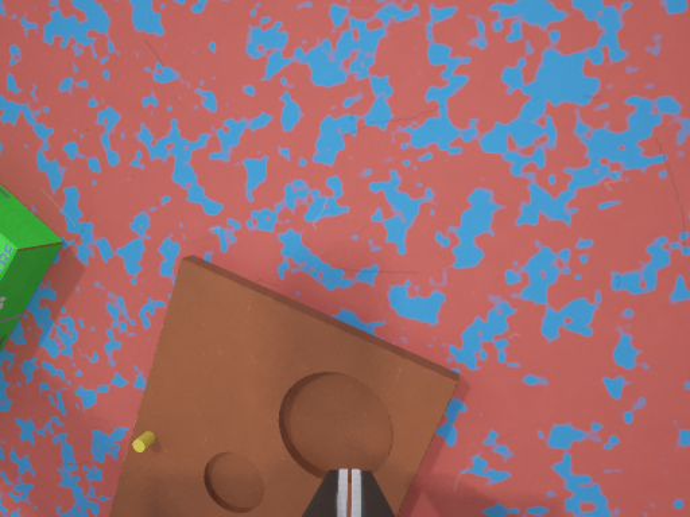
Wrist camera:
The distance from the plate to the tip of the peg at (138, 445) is 0.007 m.
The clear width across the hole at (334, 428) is 0.042 m.
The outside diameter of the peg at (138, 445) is 0.005 m.
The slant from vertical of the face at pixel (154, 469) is 90 degrees.
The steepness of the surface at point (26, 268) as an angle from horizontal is 90 degrees.
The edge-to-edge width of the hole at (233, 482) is 0.025 m.
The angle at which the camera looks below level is 73 degrees.
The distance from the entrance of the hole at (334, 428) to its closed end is 0.005 m.
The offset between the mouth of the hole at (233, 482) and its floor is 0.003 m.
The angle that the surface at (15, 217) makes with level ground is 90 degrees.
